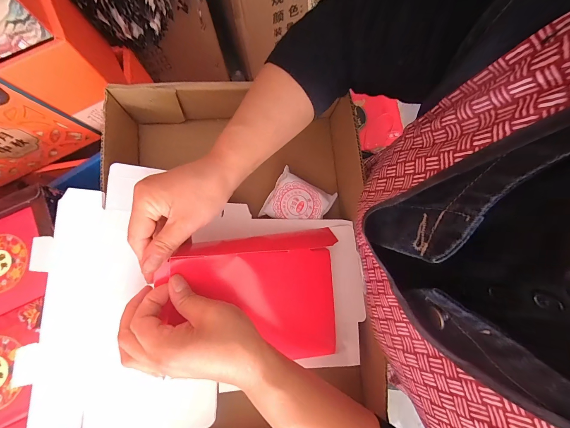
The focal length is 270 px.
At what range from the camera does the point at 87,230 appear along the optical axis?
27.9 centimetres

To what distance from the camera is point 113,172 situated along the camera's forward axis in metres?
0.300

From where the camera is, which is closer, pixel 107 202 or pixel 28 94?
pixel 107 202

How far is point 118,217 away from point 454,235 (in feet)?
1.053

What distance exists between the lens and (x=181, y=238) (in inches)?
9.18

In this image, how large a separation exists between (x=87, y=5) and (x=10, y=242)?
0.390m

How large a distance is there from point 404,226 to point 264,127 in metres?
0.152

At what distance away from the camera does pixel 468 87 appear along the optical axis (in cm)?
17.1

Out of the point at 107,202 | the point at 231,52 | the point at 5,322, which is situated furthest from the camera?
the point at 231,52

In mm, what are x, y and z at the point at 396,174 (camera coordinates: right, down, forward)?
(95, -34, 228)

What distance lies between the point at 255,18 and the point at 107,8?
0.345 metres

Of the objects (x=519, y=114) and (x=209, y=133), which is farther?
(x=209, y=133)

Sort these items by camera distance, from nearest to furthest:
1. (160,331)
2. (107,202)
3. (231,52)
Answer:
(160,331), (107,202), (231,52)

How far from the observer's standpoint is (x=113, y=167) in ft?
0.984

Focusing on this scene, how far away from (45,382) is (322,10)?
444 mm

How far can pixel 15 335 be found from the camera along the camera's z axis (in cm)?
34.0

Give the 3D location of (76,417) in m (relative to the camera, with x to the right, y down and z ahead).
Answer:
(-0.196, 0.191, 0.251)

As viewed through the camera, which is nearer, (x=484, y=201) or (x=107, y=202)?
(x=484, y=201)

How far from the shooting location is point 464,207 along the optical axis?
0.557ft

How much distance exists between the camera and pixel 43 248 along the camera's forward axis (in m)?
0.255

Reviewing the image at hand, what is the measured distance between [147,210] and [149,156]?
9.65 inches

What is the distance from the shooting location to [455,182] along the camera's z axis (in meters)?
0.179

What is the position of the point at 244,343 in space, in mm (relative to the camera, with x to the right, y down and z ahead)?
(-32, 102, 211)
